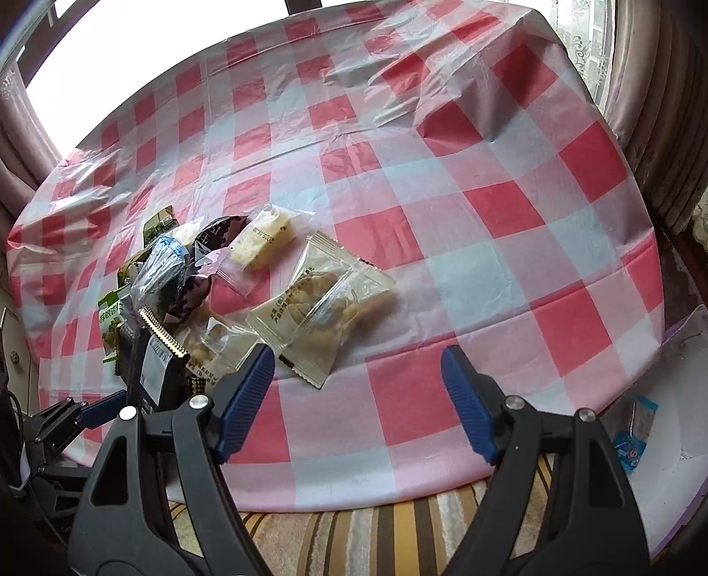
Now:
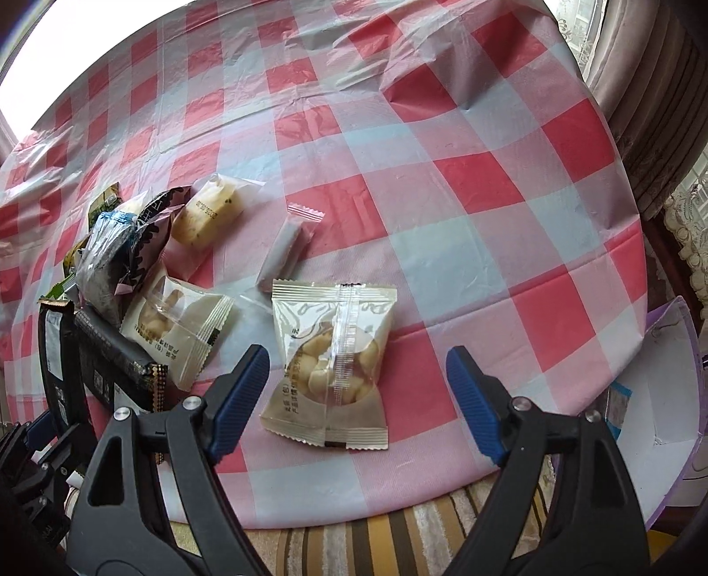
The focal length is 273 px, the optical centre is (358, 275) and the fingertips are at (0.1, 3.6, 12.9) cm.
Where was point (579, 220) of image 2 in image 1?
[596, 238]
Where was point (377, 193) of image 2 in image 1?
[414, 222]
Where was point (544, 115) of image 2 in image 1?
[560, 141]
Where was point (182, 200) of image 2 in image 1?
[239, 227]
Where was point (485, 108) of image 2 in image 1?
[508, 139]
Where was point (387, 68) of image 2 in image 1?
[419, 104]
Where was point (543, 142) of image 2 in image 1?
[560, 166]
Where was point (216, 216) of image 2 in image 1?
[273, 240]
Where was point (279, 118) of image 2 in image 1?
[324, 153]
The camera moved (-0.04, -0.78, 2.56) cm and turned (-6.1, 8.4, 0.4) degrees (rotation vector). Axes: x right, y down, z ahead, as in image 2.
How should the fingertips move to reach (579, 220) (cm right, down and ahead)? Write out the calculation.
Same point in image 1: (596, 238)
Lens distortion: too large to triangulate
Depth ~ 16.0 cm
Right of the camera ~ 17.4 cm
Down from the camera ~ -4.3 cm
Offset = (right, down, depth) - fingertips = (17.4, -4.3, 16.0) - (0.1, 3.6, 12.9) = (17.3, -7.9, 3.1) cm
Is that point where the fingertips would close? no
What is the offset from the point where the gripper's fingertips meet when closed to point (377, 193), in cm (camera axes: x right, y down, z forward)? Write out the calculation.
Same point in image 1: (414, 222)
Lens distortion: small
Corrected for the turn = (414, 222) rotated by (6.1, -8.4, -0.4) degrees = (374, 192)
Parallax in x = 374 - 377 = -3 px, too small to triangulate
Depth ~ 17.7 cm
Right of the camera ~ 1.3 cm
Down from the camera ~ -5.5 cm
Offset = (right, down, depth) - fingertips = (1.3, -5.5, 17.7) - (0.1, 3.6, 12.9) = (1.2, -9.1, 4.8) cm
Is that point where the fingertips would close? no
